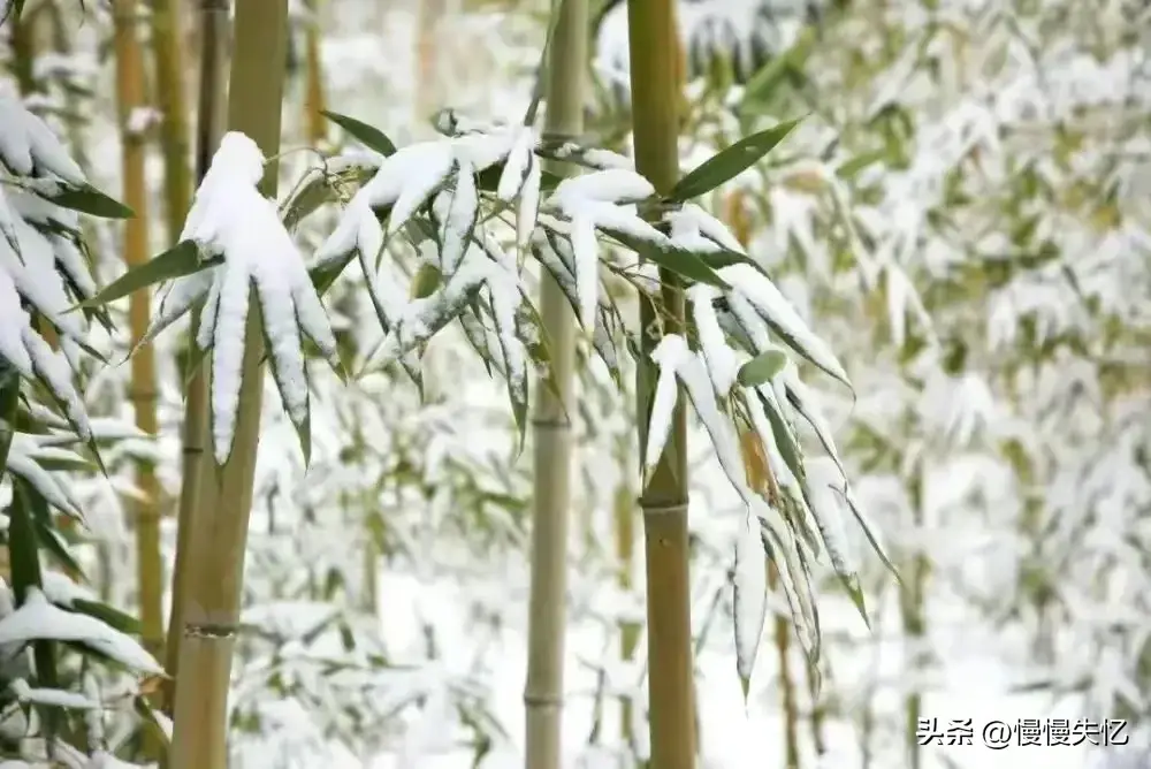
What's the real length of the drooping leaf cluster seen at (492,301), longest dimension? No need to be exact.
approx. 0.42 m
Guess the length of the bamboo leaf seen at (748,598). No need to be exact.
approx. 0.12 m
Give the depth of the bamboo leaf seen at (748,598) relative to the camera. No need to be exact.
approx. 1.01 m
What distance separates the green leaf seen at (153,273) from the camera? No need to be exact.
approx. 0.92 m
